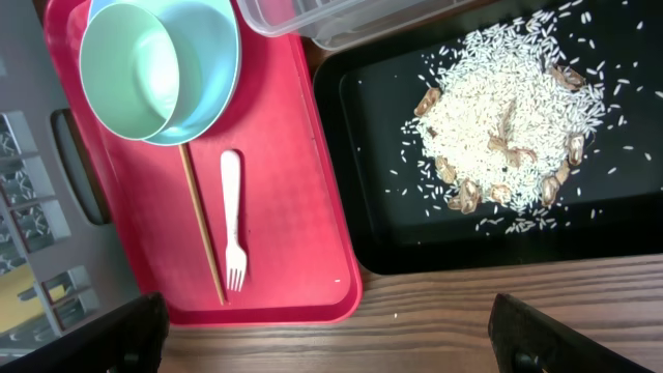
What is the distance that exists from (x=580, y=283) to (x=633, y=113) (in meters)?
0.137

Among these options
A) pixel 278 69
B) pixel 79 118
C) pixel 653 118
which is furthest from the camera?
pixel 79 118

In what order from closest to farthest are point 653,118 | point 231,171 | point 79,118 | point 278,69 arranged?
point 653,118 < point 278,69 < point 231,171 < point 79,118

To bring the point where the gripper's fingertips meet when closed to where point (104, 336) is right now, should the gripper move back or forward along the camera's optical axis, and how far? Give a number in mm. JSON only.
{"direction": "back", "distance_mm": 26}

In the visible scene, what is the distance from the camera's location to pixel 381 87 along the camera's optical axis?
0.938ft

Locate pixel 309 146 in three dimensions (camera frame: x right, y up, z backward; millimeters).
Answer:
(-18, 37, -321)

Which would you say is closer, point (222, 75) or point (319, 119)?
point (319, 119)

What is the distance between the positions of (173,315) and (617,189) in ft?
1.609

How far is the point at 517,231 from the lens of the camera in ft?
0.916

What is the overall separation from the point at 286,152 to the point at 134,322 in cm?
26.0

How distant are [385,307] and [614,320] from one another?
0.189 metres

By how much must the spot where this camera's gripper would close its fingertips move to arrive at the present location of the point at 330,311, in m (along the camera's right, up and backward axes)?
(0.003, -0.098, -0.259)

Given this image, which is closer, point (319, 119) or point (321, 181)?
point (319, 119)

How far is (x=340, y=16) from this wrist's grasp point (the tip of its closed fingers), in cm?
18.3

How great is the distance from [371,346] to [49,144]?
42.9cm

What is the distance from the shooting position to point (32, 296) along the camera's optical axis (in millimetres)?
414

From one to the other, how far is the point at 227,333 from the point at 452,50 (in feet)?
1.313

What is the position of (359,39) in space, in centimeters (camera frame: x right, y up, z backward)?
(2.6, 11.9, -27.4)

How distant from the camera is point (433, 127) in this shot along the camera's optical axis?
0.276 metres

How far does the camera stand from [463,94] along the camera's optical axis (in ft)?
0.868

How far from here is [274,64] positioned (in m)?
0.312

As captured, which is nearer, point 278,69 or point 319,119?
point 319,119

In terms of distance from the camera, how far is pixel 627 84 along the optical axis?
23.2cm

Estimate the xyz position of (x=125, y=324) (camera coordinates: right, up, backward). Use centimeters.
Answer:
(-4.6, -3.2, -7.6)

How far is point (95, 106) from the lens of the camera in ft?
1.069

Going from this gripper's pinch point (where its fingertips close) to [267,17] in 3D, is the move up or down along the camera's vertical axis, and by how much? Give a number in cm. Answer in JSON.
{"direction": "up", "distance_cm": 13.9}

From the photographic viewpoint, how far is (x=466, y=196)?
0.281m
